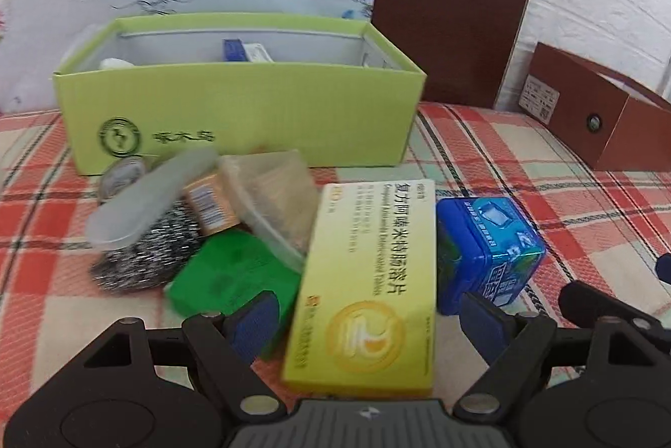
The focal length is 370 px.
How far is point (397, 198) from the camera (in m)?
0.206
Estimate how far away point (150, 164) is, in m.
0.231
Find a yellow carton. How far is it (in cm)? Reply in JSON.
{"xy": [363, 324], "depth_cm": 16.1}
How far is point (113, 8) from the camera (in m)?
0.282
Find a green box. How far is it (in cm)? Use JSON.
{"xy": [338, 95], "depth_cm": 25.9}
